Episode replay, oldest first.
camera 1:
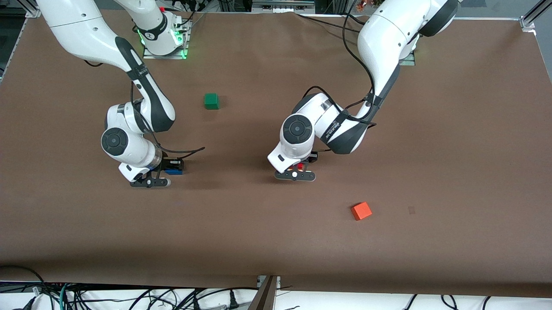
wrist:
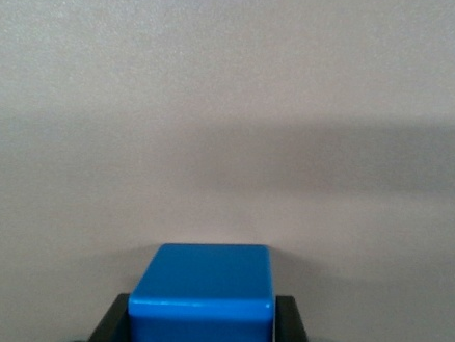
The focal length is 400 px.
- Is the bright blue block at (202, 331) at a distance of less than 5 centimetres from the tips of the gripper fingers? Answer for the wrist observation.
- Yep.
